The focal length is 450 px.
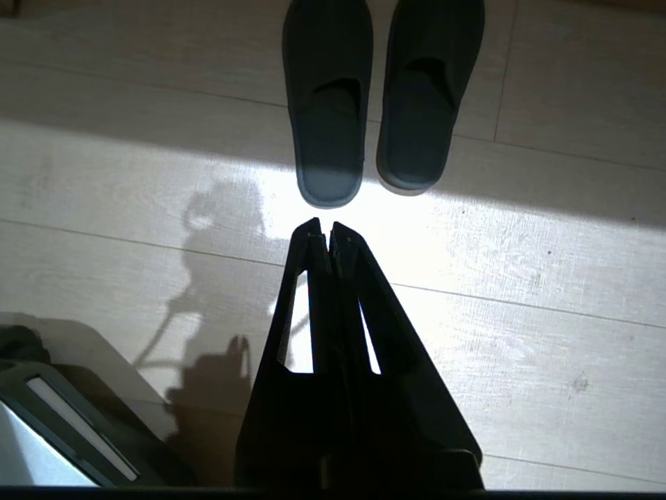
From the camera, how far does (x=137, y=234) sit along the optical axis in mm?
533

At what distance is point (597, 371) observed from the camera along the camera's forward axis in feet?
1.926

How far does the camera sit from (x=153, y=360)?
535 mm

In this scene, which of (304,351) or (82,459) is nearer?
(82,459)

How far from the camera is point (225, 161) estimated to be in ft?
1.781

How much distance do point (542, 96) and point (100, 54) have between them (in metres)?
0.550

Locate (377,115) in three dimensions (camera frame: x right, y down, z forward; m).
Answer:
(0.054, -0.166, 0.560)

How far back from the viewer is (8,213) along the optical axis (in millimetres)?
517

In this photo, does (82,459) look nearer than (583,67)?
Yes

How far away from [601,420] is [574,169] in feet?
1.037

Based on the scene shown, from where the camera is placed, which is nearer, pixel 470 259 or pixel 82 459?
pixel 82 459

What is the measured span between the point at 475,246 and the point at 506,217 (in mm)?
53

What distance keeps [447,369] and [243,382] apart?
9.96 inches

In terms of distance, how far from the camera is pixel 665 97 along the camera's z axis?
59.1cm

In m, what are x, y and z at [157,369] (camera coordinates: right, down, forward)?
(-0.217, 0.148, 0.535)

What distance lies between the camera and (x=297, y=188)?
21.74 inches

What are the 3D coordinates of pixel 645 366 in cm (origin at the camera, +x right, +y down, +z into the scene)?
(38.9, 14.6, 59.2)

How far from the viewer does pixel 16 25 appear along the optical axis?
1.689ft

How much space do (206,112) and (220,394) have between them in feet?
1.147

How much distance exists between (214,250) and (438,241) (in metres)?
0.277

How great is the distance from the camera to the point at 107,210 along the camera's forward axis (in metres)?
0.529
